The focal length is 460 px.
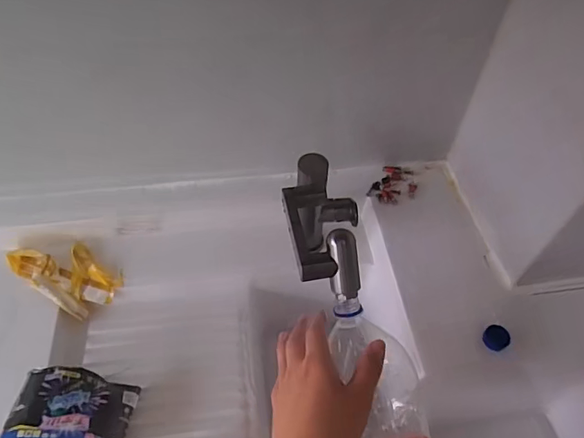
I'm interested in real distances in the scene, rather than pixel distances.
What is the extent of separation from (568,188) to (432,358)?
0.812 ft

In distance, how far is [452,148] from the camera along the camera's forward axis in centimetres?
71.6

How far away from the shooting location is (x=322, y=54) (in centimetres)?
68.1

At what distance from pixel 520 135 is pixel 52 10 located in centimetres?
59.2

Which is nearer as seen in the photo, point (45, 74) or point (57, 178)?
point (45, 74)

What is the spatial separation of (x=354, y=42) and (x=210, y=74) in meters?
0.21

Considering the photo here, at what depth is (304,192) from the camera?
54.8cm

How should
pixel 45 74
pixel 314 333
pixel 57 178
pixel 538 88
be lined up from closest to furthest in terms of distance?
pixel 314 333
pixel 538 88
pixel 45 74
pixel 57 178

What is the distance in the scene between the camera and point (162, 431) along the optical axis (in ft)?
1.81

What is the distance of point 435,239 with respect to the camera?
2.128ft

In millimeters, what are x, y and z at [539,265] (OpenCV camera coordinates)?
(300, 57, 565)

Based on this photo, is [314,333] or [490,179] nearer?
[314,333]

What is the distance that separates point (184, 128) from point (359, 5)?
303 mm

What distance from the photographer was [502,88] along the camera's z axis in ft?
1.88

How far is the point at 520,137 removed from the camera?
557mm

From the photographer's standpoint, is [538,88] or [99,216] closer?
[538,88]

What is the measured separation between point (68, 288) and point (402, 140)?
541 millimetres

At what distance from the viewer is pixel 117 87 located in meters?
0.65

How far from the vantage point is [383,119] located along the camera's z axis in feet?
2.35

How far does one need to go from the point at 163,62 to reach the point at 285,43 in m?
0.18

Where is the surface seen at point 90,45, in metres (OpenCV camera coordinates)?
(-0.266, -0.229, 0.611)

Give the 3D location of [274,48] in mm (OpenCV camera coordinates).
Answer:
(-26, -247, 675)

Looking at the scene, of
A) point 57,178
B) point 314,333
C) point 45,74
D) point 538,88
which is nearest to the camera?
point 314,333
